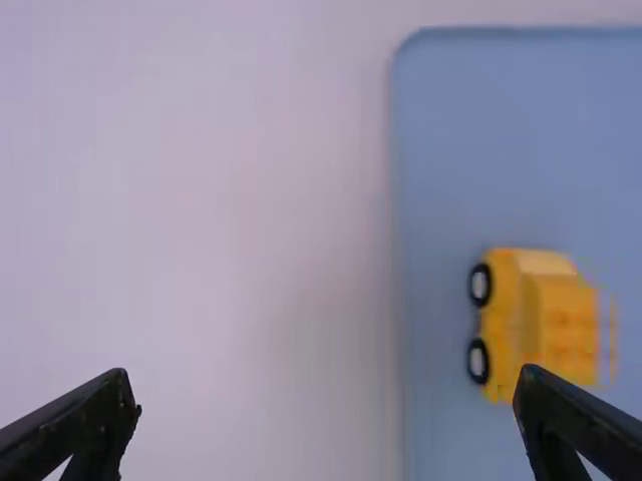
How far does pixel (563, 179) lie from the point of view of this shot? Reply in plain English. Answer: The distance between the lens and pixel (563, 179) is 27.3 centimetres.
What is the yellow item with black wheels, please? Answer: A toy vehicle
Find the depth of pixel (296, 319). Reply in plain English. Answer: Pixel (296, 319) lies at roughly 25.9 centimetres from the camera.
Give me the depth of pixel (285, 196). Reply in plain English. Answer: The z-distance from the camera to pixel (285, 196) is 26.7 centimetres.
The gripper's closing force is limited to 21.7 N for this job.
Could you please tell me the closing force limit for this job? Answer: The closing force limit is 21.7 N.
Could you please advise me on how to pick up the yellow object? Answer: Close the gripper gently around its solid body and avoid pulling on the wheels.
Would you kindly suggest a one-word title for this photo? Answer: Playtime
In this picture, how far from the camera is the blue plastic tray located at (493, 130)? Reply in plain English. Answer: The distance between the lens and the blue plastic tray located at (493, 130) is 27.4 centimetres.
